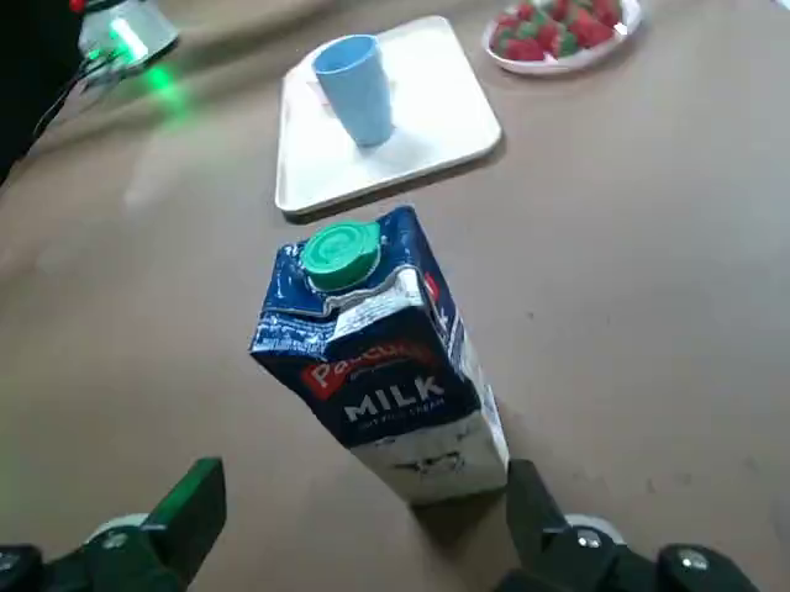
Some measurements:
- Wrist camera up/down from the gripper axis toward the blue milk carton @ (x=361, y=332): up
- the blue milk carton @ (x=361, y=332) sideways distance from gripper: 0.4 centimetres left
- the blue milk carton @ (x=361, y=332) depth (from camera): 16.6 centimetres
